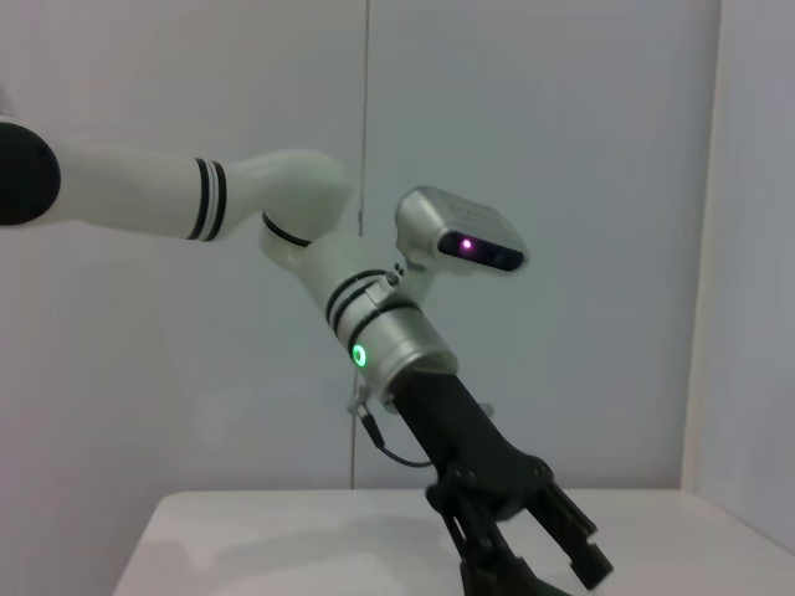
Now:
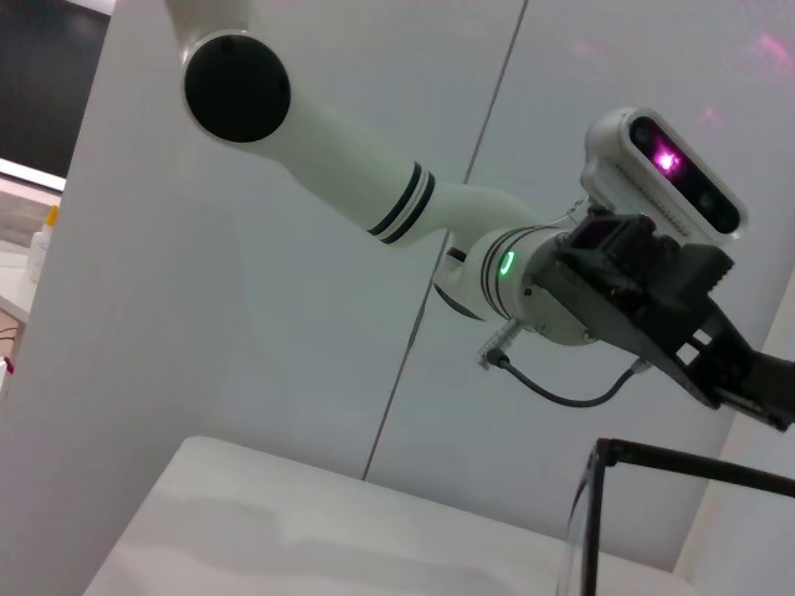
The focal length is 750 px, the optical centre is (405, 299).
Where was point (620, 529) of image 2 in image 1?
[618, 461]
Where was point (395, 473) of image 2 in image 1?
[381, 472]
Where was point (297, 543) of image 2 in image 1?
[285, 572]
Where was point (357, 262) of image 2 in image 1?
[279, 277]
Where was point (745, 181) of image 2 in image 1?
[638, 86]
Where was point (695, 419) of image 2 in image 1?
[658, 333]
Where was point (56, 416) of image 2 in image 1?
[28, 514]
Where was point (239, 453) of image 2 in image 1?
[217, 499]
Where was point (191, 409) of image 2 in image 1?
[160, 468]
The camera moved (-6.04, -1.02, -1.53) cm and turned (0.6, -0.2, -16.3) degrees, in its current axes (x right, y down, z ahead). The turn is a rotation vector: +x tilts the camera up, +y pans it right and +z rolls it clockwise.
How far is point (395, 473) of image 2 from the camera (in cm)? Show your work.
In image 1: (381, 472)
Lens distortion: small
With the camera's turn undone = (381, 472) rotated by (-0.6, 0.2, 16.3) degrees = (335, 467)
Disparity in x = 335 - 395 = -60 px
Pixels from centre = 335 - 405 = -70 px
Depth = (focal length × move right - pixels from centre × move ahead) / disparity = (750 × (-6.04) - (-70) × (-1.53)) / (-60) = (-4530 - 107.1) / (-60) = -4637.1 / (-60) = 77.3 cm
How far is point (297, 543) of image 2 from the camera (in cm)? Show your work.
In image 1: (285, 572)
Lens distortion: small
With the camera's turn undone = (285, 572) rotated by (-0.6, 0.2, 16.3) degrees = (214, 536)
Disparity in x = 214 - 297 = -83 px
Pixels from centre = 214 - 405 = -191 px
Depth = (focal length × move right - pixels from centre × move ahead) / disparity = (750 × (-6.04) - (-191) × (-1.53)) / (-83) = (-4530 - 292.23) / (-83) = -4822.23 / (-83) = 58.1 cm
